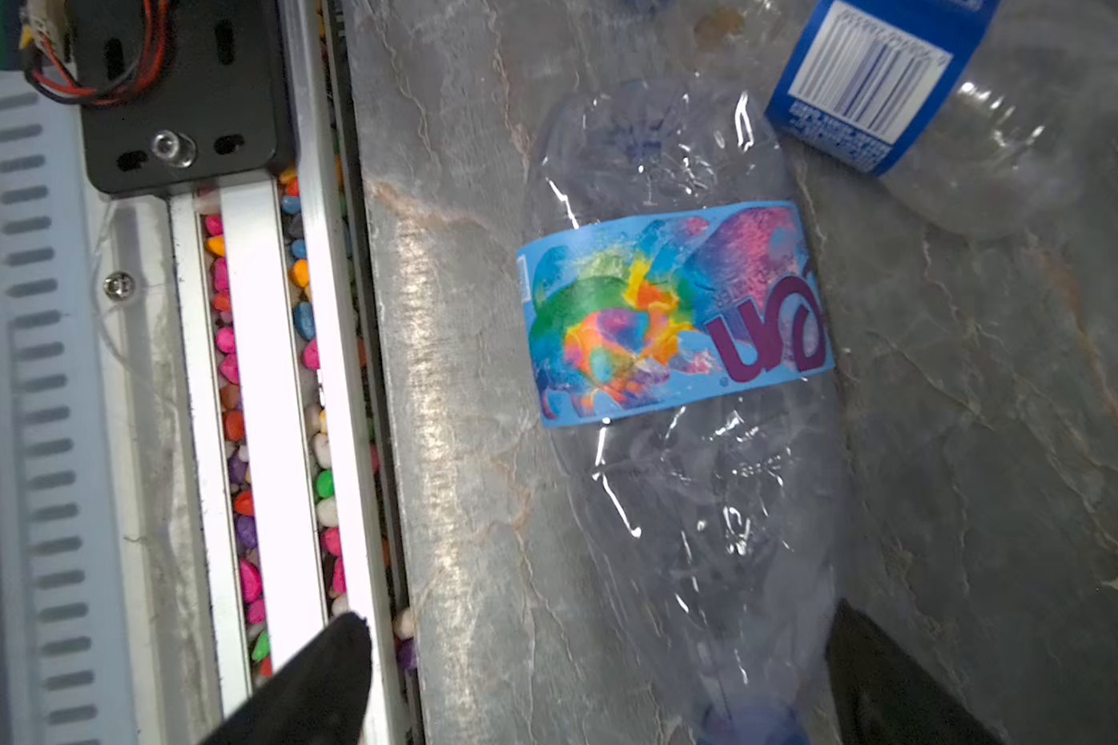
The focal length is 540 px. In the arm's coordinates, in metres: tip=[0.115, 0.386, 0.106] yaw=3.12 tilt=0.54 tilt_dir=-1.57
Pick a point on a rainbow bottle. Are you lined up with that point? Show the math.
Rainbow bottle: pixel (677, 338)
Where the gripper would land: (595, 509)
Error right in the image ≈ 0.022 m
Error up in the image ≈ 0.053 m
Image right, in the arm's axes = (cos(yaw), sin(yaw)) = (cos(3.12), sin(3.12)) = (-1.000, 0.022)
Image up, in the arm's axes = (-sin(yaw), cos(yaw)) = (-0.022, -1.000)
Move = error right × image right + error up × image up = 0.022 × (-1.000, 0.022) + 0.053 × (-0.022, -1.000) = (-0.023, -0.053) m
New position = tip + move = (0.115, 0.386) + (-0.023, -0.053) = (0.092, 0.333) m
Length of the move = √((-0.023)² + (-0.053)²) = 0.058 m
Lined up (within 0.02 m)? 0.058 ≥ 0.02, so no
